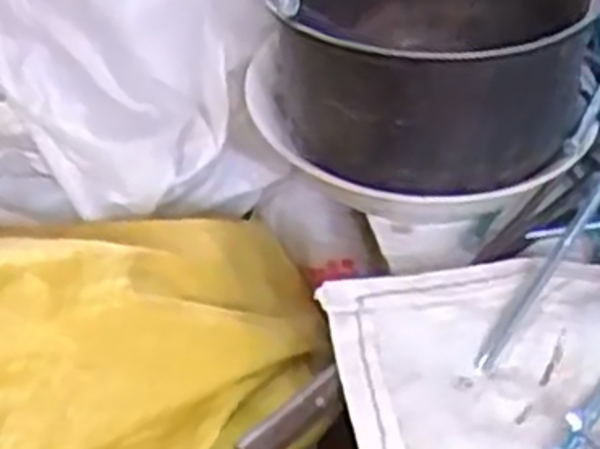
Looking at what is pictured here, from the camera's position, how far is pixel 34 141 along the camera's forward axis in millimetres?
585

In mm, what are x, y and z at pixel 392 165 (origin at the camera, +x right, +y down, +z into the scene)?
(44, -28, 493)

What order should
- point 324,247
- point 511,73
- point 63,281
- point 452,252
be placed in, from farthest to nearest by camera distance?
point 324,247
point 452,252
point 63,281
point 511,73

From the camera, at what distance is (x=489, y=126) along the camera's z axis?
0.470 m

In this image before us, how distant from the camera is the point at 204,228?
22.82 inches

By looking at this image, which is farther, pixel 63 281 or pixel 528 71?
pixel 63 281

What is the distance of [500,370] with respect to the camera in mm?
483

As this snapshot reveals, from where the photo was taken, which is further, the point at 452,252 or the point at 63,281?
the point at 452,252

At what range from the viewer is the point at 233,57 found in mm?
607

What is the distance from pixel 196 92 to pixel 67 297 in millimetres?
180

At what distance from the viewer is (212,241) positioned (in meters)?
0.571

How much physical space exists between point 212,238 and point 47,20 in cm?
14.7

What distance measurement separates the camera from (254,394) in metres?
0.527

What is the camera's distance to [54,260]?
495 millimetres

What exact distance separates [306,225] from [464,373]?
205 millimetres

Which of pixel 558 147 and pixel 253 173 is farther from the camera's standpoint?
pixel 253 173

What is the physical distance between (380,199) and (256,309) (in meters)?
0.106

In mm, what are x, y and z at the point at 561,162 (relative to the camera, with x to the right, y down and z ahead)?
(134, -32, 521)

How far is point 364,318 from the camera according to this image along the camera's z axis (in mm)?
499

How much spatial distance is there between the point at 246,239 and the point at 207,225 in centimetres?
3.0

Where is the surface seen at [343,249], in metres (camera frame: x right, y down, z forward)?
(0.027, 0.016, 0.645)

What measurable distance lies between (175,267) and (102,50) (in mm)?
151

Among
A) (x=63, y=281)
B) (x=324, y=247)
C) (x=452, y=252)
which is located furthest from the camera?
(x=324, y=247)
